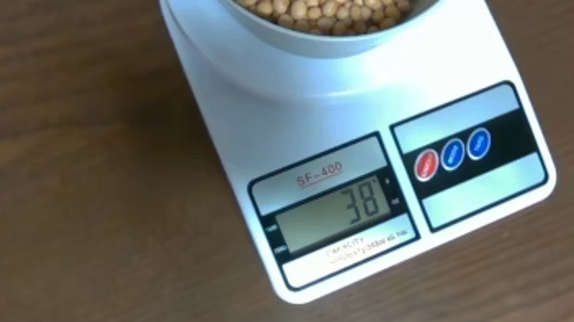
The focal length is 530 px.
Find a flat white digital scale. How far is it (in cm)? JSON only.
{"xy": [226, 97], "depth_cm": 24.4}
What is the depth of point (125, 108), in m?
0.266
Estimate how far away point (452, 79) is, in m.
0.259
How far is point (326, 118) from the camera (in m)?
0.250
